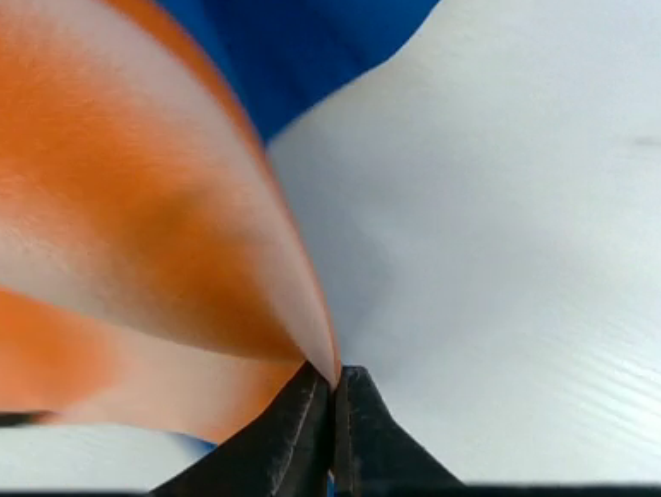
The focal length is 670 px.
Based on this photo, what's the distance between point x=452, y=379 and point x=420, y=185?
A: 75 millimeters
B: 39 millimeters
A
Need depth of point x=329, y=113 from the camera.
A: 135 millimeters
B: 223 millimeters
B
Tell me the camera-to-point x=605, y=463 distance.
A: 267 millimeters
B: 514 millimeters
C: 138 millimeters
A
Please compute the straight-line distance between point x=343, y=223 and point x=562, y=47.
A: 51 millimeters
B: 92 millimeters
B
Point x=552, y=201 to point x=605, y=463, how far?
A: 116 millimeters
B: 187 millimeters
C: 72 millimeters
A
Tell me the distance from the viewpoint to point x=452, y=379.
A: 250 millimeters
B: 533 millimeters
A
